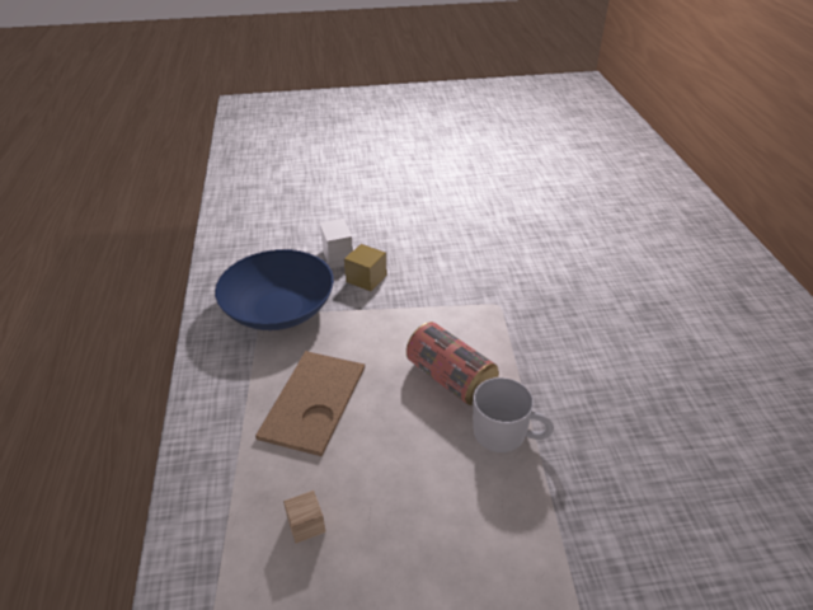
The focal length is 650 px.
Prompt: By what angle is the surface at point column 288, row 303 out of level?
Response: ~0°.

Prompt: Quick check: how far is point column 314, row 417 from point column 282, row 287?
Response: ~28.0cm.

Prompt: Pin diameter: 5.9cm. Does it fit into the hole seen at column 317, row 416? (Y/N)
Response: N.

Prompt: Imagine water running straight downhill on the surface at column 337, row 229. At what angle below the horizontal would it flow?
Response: ~0°.

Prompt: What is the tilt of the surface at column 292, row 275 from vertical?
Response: ~49°.

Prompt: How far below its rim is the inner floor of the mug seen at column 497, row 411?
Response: ~5.7cm.

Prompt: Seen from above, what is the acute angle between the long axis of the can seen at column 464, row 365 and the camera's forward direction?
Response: ~43°.

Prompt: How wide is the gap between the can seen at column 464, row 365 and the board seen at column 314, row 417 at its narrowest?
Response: ~6.2cm.

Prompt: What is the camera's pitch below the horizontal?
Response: ~41°.

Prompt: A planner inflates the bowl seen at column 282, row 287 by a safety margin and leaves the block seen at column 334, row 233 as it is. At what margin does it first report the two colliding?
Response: ~3.5cm.

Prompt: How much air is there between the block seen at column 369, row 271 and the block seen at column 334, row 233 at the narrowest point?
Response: ~1.7cm.

